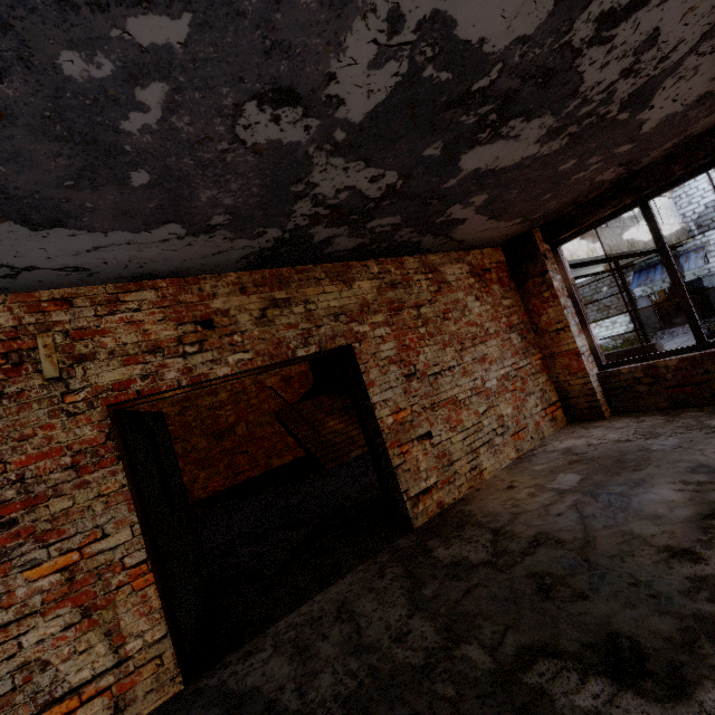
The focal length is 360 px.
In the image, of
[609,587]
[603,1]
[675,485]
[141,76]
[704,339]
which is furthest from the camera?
[704,339]

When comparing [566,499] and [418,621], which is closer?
[418,621]

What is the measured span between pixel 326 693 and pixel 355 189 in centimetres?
347

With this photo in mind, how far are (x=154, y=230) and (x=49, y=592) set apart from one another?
258 centimetres

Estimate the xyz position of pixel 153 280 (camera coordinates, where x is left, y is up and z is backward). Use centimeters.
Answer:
(184, 69, -323)

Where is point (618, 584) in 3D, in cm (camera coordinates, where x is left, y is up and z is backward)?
(-164, -143, -225)

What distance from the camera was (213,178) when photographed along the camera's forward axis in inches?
87.0

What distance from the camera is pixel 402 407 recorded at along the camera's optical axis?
4.32 metres

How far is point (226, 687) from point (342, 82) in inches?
153

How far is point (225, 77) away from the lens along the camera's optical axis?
1.61 metres

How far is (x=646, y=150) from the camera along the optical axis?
410 cm

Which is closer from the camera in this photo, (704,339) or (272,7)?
(272,7)

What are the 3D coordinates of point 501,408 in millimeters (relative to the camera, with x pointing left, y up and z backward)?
(-2097, -743, -5223)

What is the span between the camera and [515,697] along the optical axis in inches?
69.7

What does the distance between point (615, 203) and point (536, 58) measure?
12.5 feet

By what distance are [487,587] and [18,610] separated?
3.19m

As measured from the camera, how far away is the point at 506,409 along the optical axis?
528 cm

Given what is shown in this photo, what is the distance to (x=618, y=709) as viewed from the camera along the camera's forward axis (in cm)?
157

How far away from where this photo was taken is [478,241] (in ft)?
18.0

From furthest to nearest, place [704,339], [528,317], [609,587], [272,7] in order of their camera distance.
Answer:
[528,317]
[704,339]
[609,587]
[272,7]

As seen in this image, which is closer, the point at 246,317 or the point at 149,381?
the point at 149,381

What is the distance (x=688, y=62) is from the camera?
8.77 feet

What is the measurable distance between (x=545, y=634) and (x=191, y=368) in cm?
320
